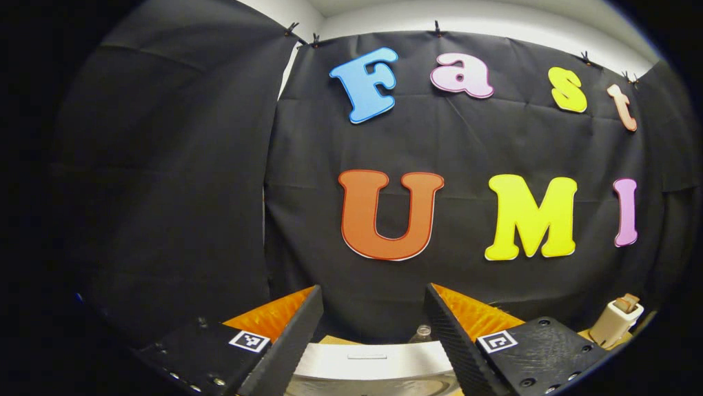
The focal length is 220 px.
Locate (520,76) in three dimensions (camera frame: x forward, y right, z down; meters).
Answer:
(0.505, 0.608, -0.521)

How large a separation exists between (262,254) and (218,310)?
0.931 ft

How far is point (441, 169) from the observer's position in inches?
23.62

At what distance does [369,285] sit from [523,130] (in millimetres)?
756

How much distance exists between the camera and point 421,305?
564mm

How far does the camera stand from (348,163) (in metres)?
0.677

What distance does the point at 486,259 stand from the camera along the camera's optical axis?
528 millimetres

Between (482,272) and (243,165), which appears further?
(243,165)

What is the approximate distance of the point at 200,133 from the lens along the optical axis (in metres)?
0.507

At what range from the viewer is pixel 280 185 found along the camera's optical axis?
0.677 meters

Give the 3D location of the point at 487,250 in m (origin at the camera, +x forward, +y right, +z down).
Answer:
(0.529, 0.388, 0.177)

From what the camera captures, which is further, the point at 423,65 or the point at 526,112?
the point at 423,65

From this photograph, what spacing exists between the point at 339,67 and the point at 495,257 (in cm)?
93.8

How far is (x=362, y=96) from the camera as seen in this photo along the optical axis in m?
0.690

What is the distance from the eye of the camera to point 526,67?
19.23 inches

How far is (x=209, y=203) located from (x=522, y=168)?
3.101 feet

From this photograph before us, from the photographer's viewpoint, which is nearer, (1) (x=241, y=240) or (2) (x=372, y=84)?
(1) (x=241, y=240)

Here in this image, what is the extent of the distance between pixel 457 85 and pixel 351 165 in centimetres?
48.4

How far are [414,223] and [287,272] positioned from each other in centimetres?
44.9

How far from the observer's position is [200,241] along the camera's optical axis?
51.6cm

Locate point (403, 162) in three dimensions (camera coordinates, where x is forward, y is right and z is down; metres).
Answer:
(0.633, 0.154, -0.121)
